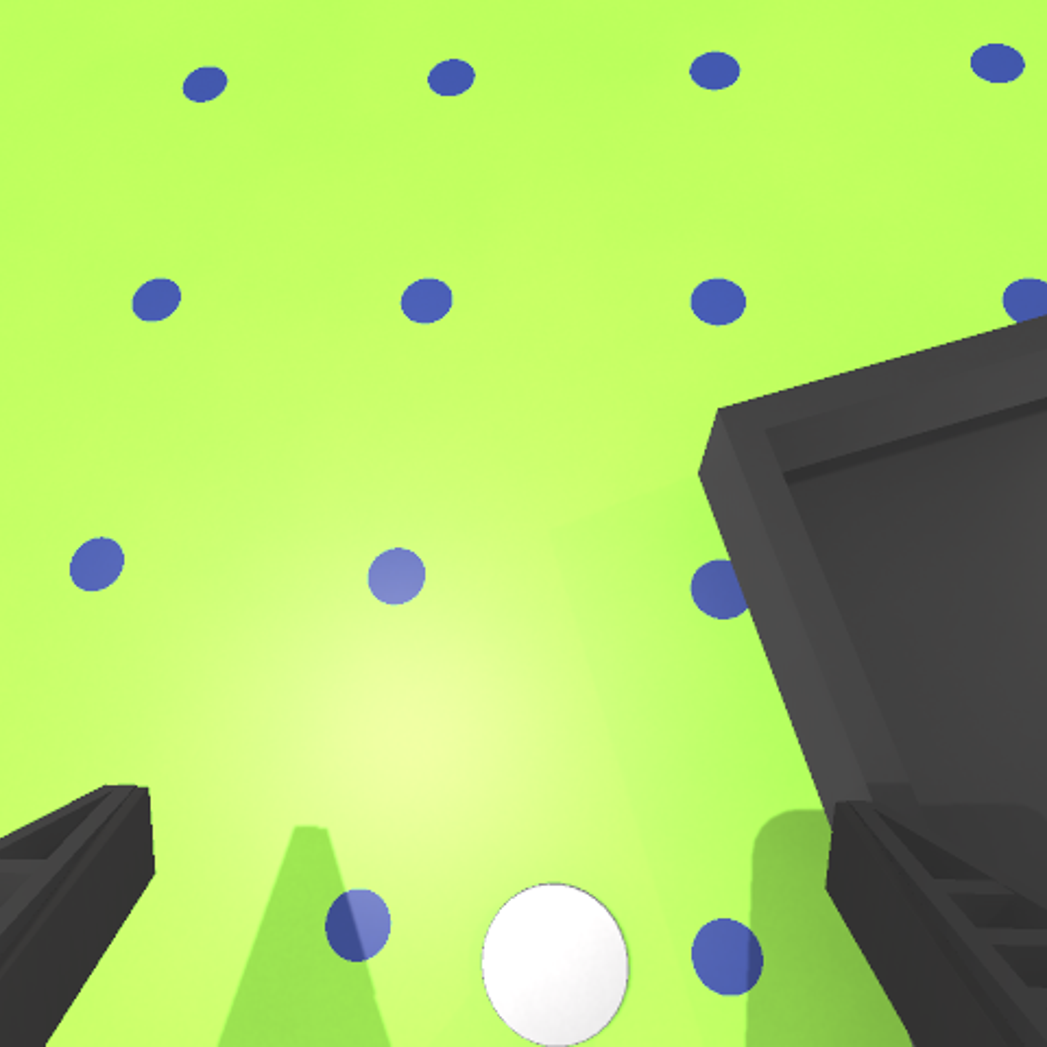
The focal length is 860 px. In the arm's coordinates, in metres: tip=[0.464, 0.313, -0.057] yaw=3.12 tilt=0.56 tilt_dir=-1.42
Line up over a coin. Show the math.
Coin: pixel (555, 965)
Where the gripper would land: (517, 832)
Offset right in the image: about 0.005 m
Offset up in the image: about -0.016 m
Image right, in the arm's axes = (cos(yaw), sin(yaw)) = (cos(3.12), sin(3.12)) = (-1.000, 0.022)
Image up, in the arm's axes = (-sin(yaw), cos(yaw)) = (-0.022, -1.000)
Move = offset right * image right + offset up * image up = 0.005 * (-1.000, 0.022) + (-0.016) * (-0.022, -1.000) = (-0.005, 0.016) m
New position = tip + move = (0.464, 0.313) + (-0.005, 0.016) = (0.459, 0.329) m
Length of the move = sqrt((-0.005)^2 + 0.016^2) = 0.017 m
Lined up to begin with (within 0.02 m)? 0.017 < 0.02, so yes
